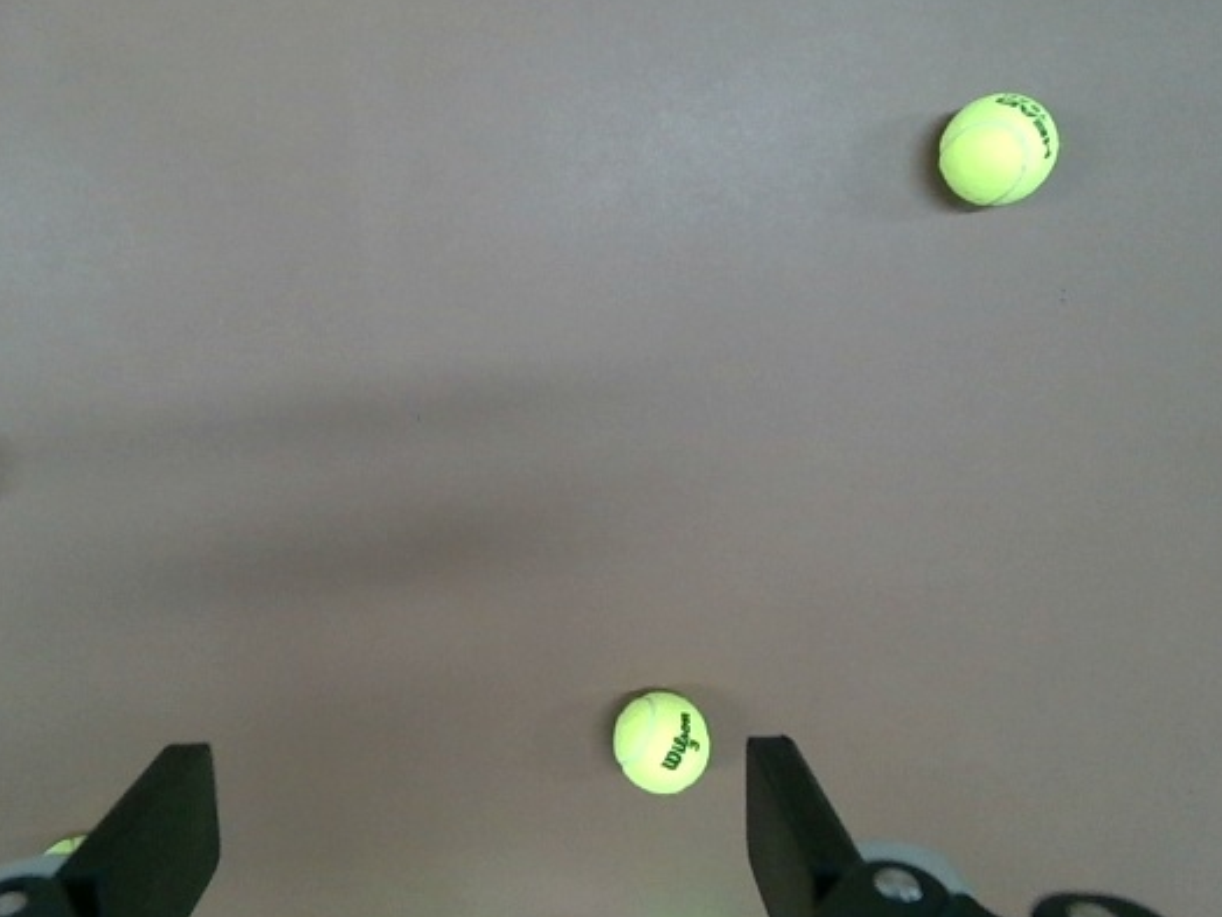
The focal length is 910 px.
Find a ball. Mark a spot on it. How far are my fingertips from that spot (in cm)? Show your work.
Where the fingertips would meet: at (482, 752), depth ≈ 16.4 cm
Ball: at (999, 145), depth ≈ 53.4 cm
Forward = object depth − fingertip depth = 53.4 − 16.4 = 37.0 cm
Right of the fingertips ≈ 28.3 cm
Down from the fingertips ≈ -22.5 cm
Distance = √(forward² + right² + down²) = √(37.0² + 28.3² + (-22.5)²) = 51.7 cm
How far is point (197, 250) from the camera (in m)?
0.62
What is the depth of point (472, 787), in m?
0.69
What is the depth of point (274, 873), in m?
0.72
